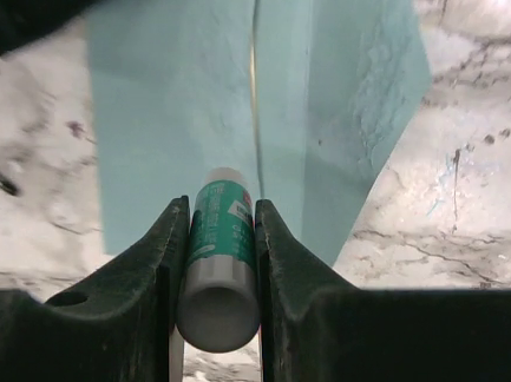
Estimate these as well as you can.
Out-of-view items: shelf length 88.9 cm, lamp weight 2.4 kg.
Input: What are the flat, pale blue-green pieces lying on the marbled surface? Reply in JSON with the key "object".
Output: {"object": "sheets of paper or thin card"}
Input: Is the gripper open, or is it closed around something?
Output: The gripper is closed around an object held between its black fingers.
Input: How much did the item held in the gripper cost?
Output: The photo doesn't show its price, so I can't tell.
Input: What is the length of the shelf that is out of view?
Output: 88.9 cm
